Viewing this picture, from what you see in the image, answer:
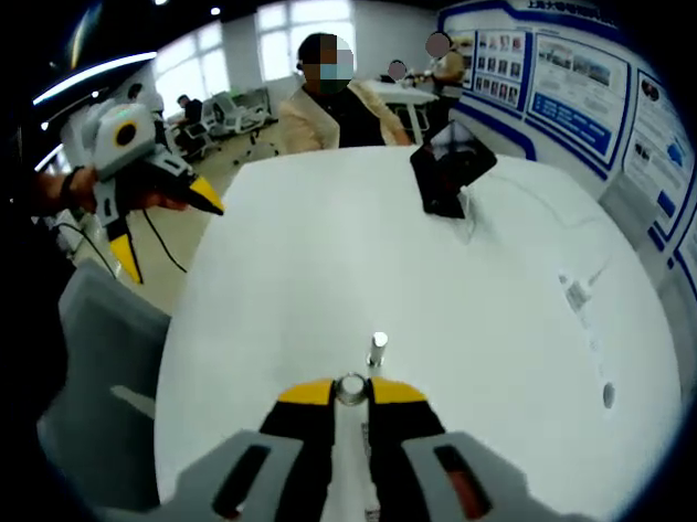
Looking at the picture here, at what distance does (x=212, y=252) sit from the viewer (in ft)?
1.056

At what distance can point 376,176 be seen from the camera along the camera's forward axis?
17.57 inches

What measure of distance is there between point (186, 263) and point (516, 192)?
1.869 metres

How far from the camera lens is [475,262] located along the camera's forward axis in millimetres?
286

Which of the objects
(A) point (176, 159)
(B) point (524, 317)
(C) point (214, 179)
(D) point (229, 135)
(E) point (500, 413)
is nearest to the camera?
(E) point (500, 413)

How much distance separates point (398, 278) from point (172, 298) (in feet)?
5.094

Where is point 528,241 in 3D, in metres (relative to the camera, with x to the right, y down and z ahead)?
(0.310, -0.038, 0.312)

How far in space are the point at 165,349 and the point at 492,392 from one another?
383 millimetres

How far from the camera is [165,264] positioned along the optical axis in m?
1.425

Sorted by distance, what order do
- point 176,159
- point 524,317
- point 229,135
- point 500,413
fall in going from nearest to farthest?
point 500,413, point 176,159, point 524,317, point 229,135

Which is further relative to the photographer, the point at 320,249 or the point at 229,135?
the point at 229,135

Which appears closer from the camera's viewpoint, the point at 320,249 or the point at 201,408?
the point at 201,408

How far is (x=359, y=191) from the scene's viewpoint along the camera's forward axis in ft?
1.333

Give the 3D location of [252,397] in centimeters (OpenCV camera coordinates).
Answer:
(-9.5, 13.2, 18.4)

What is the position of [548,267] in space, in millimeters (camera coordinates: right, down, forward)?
(322, 7, 272)

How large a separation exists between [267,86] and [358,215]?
165.72 inches

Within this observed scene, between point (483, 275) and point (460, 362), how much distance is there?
12.8 centimetres

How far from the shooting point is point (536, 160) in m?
1.653

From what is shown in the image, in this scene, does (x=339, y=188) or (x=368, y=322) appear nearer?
(x=368, y=322)

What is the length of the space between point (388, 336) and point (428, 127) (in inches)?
83.05

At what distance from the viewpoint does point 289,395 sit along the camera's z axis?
0.258ft

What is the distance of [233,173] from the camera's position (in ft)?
7.183

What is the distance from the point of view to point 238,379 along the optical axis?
19.6cm
